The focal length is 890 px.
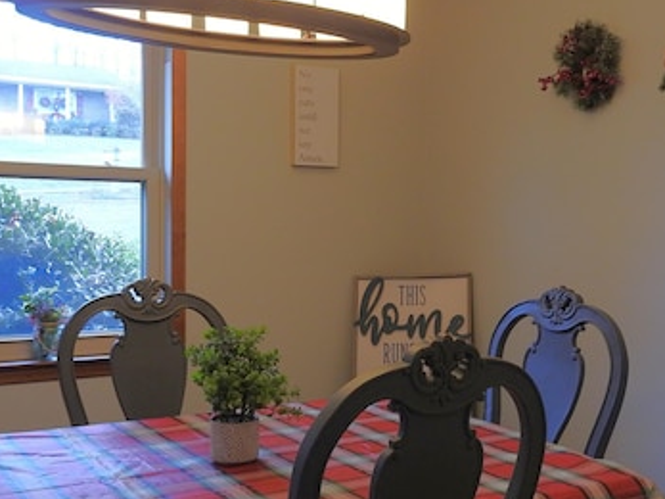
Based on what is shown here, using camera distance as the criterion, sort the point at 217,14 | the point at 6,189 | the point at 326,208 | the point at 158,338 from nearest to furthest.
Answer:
the point at 217,14
the point at 158,338
the point at 6,189
the point at 326,208

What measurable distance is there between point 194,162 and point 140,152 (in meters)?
0.20

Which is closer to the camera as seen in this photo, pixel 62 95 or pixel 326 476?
pixel 326 476

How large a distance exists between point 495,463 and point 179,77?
6.39 ft

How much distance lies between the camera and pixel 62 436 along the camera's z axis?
2.03 m

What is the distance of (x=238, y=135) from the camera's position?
132 inches

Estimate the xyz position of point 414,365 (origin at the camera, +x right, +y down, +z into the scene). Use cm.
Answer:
(12, 17, 126)

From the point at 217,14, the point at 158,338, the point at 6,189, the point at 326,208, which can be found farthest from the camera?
the point at 326,208

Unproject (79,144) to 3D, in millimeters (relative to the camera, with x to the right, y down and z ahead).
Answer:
(-874, -361, 3162)

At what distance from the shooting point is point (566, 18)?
312cm

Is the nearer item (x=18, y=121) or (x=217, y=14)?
(x=217, y=14)

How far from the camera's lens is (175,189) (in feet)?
10.5

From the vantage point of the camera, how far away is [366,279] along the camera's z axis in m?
3.62

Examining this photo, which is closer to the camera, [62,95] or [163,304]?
[163,304]

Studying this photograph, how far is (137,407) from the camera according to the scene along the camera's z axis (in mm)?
2393

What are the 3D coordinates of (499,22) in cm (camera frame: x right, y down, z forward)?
(65, -88, 343)

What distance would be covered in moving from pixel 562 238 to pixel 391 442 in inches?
80.1

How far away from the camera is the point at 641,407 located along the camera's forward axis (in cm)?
284

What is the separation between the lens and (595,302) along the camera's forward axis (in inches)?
118

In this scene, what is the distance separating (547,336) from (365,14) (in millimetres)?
987

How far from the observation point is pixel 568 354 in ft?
7.21

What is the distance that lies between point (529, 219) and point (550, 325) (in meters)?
1.12

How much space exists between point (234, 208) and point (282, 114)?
0.42 meters
